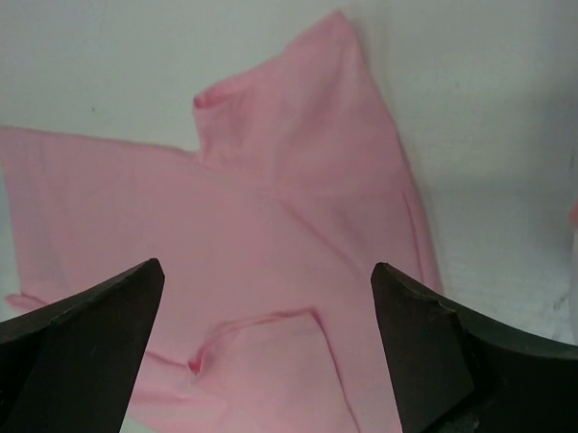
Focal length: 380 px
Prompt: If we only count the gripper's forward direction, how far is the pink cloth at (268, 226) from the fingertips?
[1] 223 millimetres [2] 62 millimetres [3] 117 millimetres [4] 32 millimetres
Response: 3

